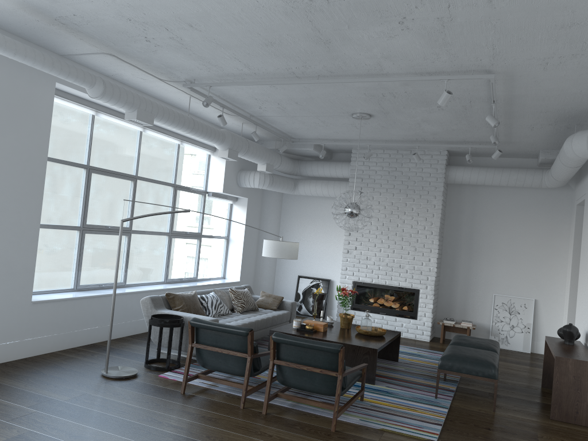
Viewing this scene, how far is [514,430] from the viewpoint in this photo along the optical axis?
180 inches

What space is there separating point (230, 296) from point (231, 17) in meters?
4.07

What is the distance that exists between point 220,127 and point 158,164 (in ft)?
61.1

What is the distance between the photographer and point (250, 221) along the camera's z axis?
976 centimetres

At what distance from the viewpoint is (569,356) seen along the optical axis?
5054 millimetres

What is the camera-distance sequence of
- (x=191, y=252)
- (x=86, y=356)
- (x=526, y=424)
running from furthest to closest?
(x=191, y=252), (x=86, y=356), (x=526, y=424)

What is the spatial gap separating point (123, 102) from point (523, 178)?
20.3ft

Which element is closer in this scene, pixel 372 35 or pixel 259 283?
pixel 372 35

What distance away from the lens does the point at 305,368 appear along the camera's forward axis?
4309mm

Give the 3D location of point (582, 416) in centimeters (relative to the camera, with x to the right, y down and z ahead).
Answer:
(276, 188, 488)

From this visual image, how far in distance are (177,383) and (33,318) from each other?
177 cm

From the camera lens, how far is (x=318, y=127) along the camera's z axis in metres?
7.80

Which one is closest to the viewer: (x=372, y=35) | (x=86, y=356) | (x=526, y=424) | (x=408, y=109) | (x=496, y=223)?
(x=372, y=35)

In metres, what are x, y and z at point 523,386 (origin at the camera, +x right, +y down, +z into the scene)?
(2.76, 2.00, 6.14)

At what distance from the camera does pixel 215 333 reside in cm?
468

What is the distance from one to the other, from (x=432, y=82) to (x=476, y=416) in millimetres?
3297

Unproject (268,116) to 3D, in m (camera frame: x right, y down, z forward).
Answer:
(-0.37, -1.51, 7.39)

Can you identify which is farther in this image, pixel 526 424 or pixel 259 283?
pixel 259 283

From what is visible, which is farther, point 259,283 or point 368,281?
point 259,283

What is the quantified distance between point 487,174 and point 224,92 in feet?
15.2

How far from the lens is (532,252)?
850 cm

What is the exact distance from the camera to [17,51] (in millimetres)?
4254

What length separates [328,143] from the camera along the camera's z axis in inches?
340
